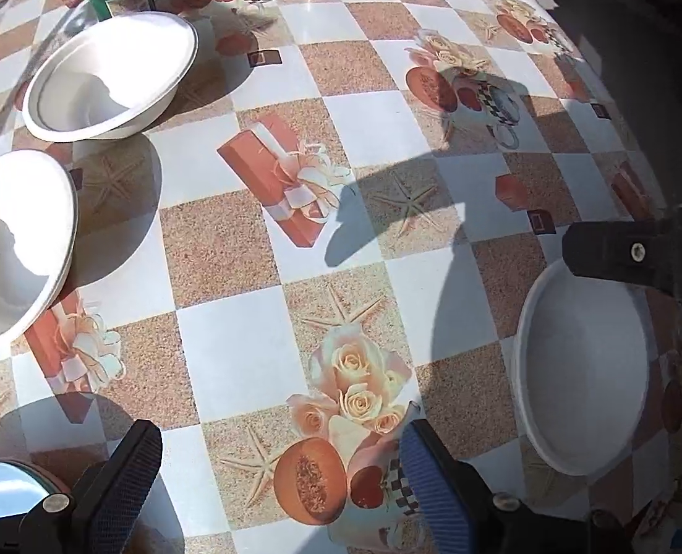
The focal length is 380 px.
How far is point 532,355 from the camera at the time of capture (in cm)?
23.0

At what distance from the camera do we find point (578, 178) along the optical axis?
0.292 m

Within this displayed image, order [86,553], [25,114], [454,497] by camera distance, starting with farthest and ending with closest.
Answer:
[25,114] > [454,497] > [86,553]

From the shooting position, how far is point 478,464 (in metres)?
0.209

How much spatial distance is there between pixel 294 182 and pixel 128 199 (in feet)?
0.357

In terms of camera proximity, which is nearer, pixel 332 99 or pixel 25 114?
pixel 25 114

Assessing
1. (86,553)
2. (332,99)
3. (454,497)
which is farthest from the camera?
(332,99)

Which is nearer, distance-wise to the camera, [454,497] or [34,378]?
[454,497]

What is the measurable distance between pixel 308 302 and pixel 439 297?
8.1 centimetres

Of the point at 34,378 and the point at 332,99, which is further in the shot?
the point at 332,99

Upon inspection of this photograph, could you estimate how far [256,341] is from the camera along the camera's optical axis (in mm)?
208

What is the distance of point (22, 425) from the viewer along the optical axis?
0.166 meters

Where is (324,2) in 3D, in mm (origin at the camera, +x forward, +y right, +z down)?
(305, -4, -270)

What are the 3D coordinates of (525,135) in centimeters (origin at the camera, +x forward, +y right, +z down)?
(29.2, 16.4, -12.7)

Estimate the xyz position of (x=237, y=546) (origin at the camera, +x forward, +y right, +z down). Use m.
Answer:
(0.172, -0.054, 0.153)

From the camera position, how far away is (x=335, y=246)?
0.760 ft

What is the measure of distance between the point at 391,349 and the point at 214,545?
0.156m

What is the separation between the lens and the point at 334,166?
0.813ft

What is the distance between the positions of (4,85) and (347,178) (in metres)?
0.352

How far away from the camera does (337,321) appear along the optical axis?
0.718ft

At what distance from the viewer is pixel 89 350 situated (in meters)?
0.189

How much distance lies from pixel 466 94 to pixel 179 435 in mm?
336

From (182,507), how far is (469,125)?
1.103 ft
